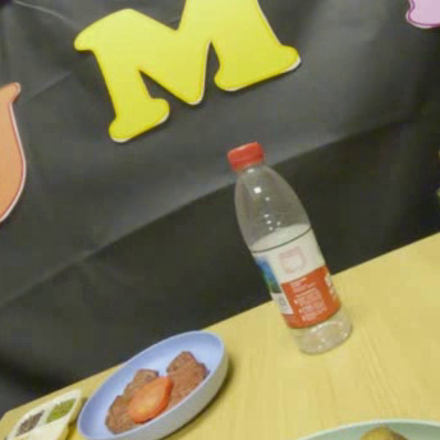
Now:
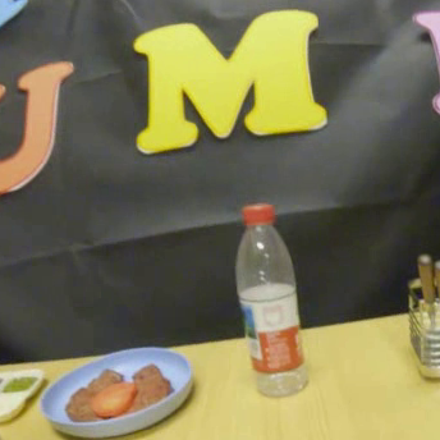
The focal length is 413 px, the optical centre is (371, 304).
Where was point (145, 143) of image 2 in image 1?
[118, 133]
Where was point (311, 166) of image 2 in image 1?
[298, 107]
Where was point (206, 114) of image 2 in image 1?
[172, 86]
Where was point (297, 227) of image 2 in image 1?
[301, 170]
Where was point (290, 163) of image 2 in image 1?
[275, 109]
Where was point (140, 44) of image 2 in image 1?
[80, 42]
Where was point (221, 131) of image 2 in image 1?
[193, 97]
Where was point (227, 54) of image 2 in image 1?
[173, 25]
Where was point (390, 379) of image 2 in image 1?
out of view
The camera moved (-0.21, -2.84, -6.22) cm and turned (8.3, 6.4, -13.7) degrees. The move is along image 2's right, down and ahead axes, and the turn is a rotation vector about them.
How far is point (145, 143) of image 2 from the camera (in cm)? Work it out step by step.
Same point in image 1: (118, 133)
Lens distortion: too large to triangulate
Depth by eye ~ 62.5 cm
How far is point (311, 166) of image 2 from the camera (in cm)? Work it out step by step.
Same point in image 1: (298, 107)
Lens distortion: too large to triangulate
Depth by eye ~ 72.3 cm
